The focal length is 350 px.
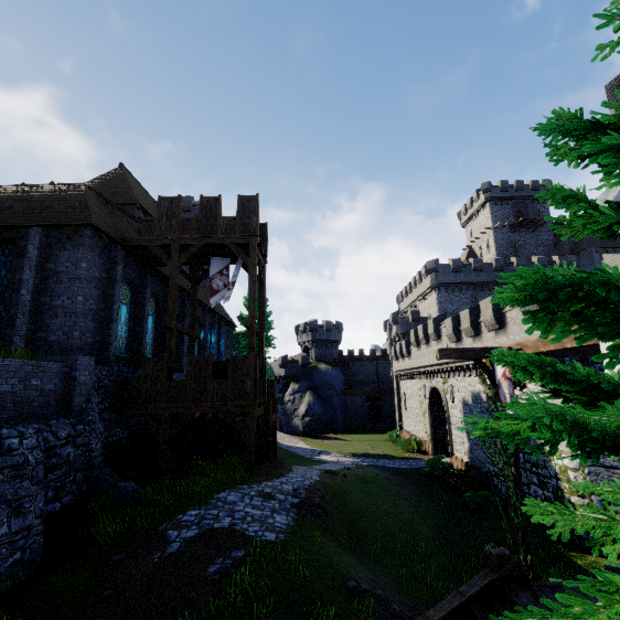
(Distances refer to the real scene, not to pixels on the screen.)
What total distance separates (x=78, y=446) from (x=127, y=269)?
9644 mm

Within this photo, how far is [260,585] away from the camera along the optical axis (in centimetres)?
765

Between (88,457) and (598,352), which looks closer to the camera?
(598,352)

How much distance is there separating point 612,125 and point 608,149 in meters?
0.22

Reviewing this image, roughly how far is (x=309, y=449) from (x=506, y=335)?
26.0 m

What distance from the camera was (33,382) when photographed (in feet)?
37.7

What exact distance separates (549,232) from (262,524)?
64216mm

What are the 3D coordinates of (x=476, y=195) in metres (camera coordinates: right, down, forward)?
(28.63, -19.62, 60.31)

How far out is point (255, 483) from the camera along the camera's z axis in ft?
44.9

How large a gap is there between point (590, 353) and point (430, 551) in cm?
966

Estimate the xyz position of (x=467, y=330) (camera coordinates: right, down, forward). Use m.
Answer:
(10.37, 1.36, 23.05)

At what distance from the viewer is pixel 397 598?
31.2 ft

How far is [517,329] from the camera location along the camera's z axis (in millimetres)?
17962

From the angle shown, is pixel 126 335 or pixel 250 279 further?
pixel 126 335

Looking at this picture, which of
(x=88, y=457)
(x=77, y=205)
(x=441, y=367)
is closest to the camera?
(x=88, y=457)

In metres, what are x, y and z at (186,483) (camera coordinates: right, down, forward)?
(-4.61, 6.54, 13.34)

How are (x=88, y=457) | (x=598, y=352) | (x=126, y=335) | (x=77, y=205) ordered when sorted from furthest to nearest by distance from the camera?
(x=126, y=335) → (x=77, y=205) → (x=88, y=457) → (x=598, y=352)

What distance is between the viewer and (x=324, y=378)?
55268mm

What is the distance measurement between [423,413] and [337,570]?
2972 cm

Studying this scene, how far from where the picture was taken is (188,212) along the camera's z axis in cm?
4139

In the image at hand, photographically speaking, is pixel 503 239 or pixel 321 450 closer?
pixel 321 450

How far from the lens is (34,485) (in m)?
9.76

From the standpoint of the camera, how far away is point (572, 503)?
1504 cm
